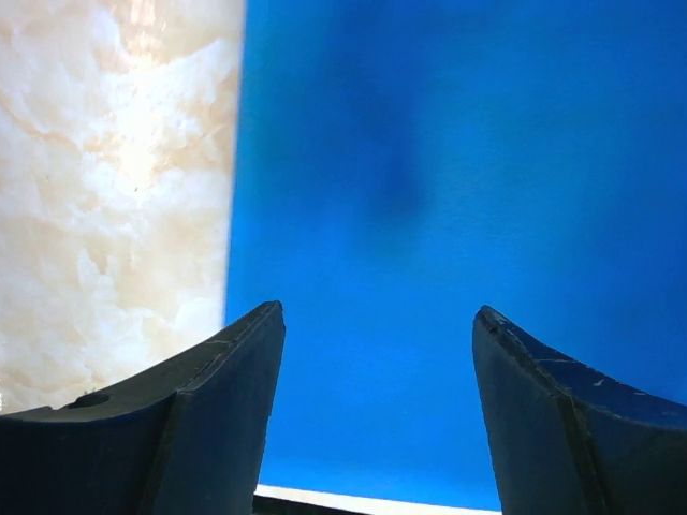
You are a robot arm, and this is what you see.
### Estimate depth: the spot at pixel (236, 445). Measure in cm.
Seen from the camera, the spot at pixel (236, 445) lies at a depth of 10.6 cm.

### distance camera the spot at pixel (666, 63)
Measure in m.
The estimated depth of the spot at pixel (666, 63) from the camera is 0.160 m.

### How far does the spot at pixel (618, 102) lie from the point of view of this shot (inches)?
Seen from the camera, the spot at pixel (618, 102) lies at a depth of 6.6 in.

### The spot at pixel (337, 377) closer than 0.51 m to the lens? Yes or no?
yes

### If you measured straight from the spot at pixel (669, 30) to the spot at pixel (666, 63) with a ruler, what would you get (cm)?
The vector from the spot at pixel (669, 30) to the spot at pixel (666, 63) has a length of 1.1 cm.

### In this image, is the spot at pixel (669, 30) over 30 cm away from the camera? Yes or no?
no

